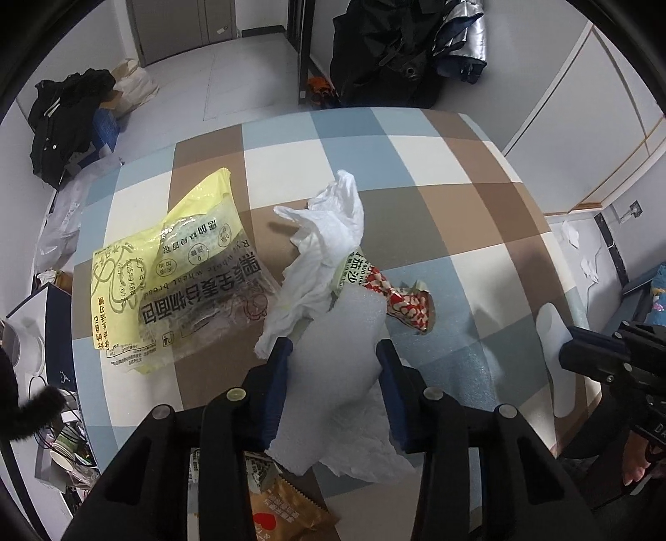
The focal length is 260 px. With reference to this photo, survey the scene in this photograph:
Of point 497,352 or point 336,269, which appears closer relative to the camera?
point 336,269

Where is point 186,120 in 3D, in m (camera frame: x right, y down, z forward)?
(-0.588, -0.660, 0.758)

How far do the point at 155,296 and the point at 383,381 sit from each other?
0.406 ft

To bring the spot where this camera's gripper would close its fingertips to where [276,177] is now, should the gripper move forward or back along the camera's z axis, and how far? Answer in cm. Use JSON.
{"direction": "forward", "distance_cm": 3.8}

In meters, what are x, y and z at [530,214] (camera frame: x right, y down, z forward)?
(0.196, -0.069, 0.190)

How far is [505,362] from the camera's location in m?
0.14

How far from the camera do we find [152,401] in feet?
0.36

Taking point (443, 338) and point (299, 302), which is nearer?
point (299, 302)

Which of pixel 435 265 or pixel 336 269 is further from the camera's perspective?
pixel 435 265

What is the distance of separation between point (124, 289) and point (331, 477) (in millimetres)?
157

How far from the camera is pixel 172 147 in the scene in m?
0.17

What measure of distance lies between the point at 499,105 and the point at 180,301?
1.451 ft

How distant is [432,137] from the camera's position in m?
0.20

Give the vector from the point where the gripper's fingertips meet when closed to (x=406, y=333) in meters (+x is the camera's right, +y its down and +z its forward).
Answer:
(0.044, -0.006, 0.012)

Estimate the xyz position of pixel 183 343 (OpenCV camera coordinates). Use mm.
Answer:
(-84, 34, 125)

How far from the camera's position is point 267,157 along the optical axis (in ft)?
0.57

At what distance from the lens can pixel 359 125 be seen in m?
0.20

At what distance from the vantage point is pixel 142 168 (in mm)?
161

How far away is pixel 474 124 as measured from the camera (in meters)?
0.23

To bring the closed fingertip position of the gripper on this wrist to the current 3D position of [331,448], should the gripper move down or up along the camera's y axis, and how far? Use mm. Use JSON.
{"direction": "down", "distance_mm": 41}

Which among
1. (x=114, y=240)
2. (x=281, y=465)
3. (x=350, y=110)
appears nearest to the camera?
(x=281, y=465)

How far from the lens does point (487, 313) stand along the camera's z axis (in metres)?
0.15

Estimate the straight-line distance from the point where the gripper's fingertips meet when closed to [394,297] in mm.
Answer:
43

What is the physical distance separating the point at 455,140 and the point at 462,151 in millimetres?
17

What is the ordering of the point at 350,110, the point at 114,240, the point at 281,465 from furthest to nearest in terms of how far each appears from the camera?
the point at 350,110
the point at 114,240
the point at 281,465

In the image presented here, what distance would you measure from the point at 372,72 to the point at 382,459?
0.46 metres

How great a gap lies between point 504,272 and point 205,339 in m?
0.21
